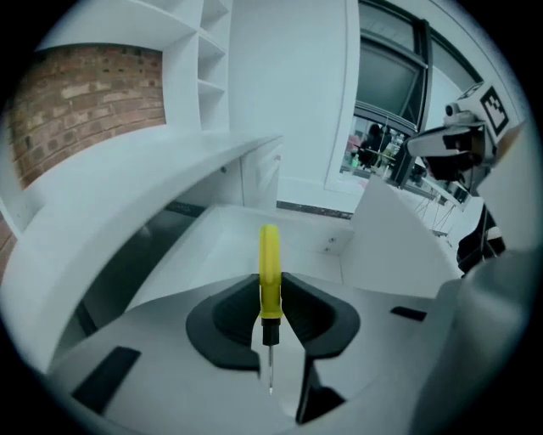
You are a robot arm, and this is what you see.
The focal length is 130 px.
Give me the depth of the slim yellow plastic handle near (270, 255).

About 4.5 inches.

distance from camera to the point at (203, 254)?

About 9.1 inches.

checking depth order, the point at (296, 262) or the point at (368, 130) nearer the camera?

The point at (296, 262).

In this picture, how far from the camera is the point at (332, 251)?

About 10.2 inches.

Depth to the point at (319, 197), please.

About 46.6 inches.

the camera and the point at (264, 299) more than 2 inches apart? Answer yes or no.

Yes.

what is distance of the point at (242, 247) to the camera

About 10.7 inches.

